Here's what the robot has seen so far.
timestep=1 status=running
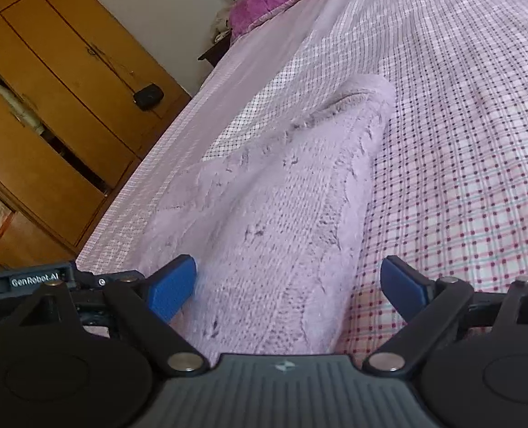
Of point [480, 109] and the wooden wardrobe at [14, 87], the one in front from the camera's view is point [480, 109].
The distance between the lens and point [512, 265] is 11.8cm.
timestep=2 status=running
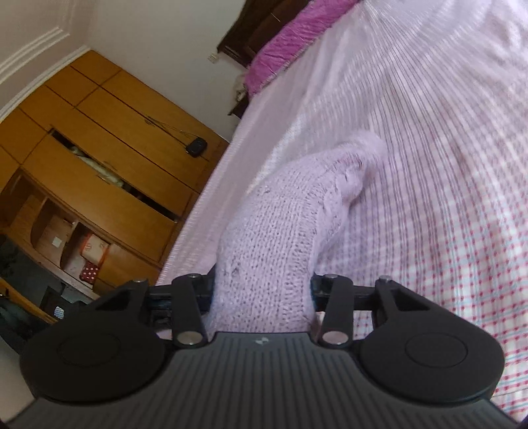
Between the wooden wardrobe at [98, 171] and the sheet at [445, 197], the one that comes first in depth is the sheet.
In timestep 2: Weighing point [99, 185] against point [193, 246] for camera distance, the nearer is point [193, 246].
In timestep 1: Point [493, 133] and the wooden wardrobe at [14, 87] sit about 233.9cm from each other.
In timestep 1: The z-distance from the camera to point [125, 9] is 221.2cm.
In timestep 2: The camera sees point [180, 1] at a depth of 155.2cm.
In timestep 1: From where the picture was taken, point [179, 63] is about 251.3cm away.
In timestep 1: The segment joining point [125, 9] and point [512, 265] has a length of 293.0cm.
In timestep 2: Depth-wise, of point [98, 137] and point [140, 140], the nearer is point [98, 137].
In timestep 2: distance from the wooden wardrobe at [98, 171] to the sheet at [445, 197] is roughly 225.1cm
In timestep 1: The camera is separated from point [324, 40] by 49.9cm.
